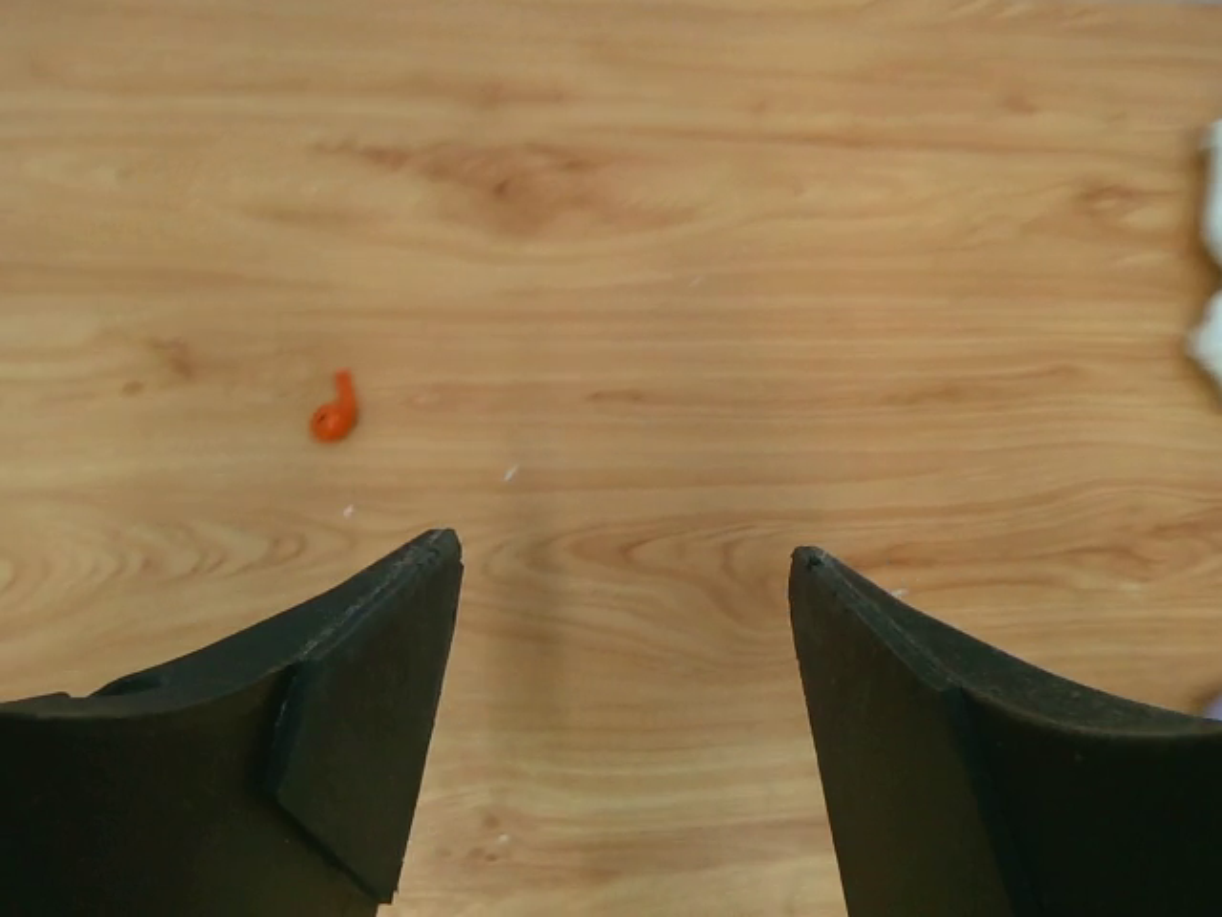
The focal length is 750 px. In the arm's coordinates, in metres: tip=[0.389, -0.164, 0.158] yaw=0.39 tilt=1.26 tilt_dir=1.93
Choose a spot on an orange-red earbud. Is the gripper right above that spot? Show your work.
Orange-red earbud: pixel (333, 421)
Going straight down, the gripper lands at: (579, 657)
Offset right in the picture ≈ -0.103 m
Offset up in the picture ≈ 0.087 m
Picture right, in the arm's axes = (cos(yaw), sin(yaw)) = (cos(0.39), sin(0.39)) = (0.925, 0.380)
Picture up, in the arm's axes = (-sin(yaw), cos(yaw)) = (-0.380, 0.925)
Move = offset right · picture right + offset up · picture up = -0.103 · (0.925, 0.380) + 0.087 · (-0.380, 0.925) = (-0.128, 0.041) m
New position = tip + move = (0.389, -0.164) + (-0.128, 0.041) = (0.261, -0.123) m
Distance to move = √((-0.128)² + 0.041²) = 0.134 m
Lined up (within 0.02 m)? 0.134 ≥ 0.02, so no
